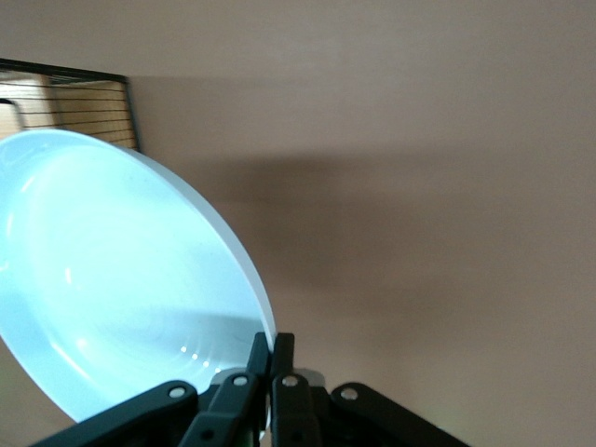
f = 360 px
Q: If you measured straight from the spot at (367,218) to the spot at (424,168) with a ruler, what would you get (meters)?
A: About 0.106 metres, straight-line.
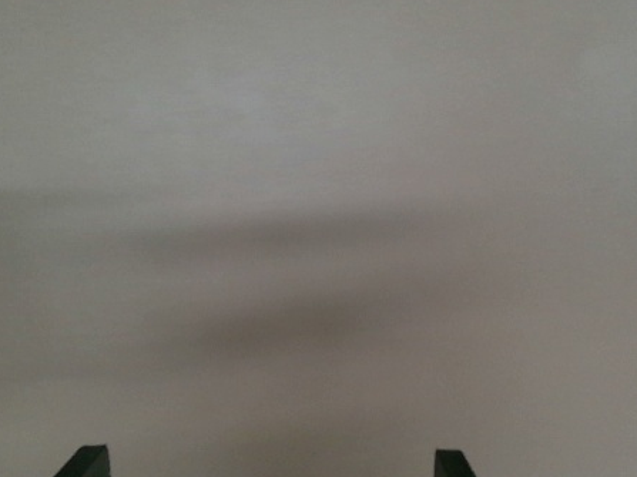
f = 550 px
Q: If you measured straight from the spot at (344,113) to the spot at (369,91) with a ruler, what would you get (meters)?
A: About 0.030 metres, straight-line.
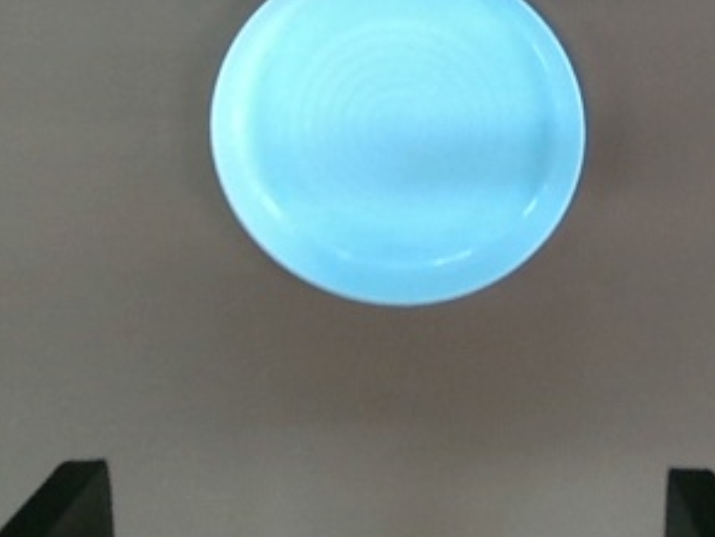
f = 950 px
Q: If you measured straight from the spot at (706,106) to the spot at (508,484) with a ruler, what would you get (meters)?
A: About 0.255 metres, straight-line.
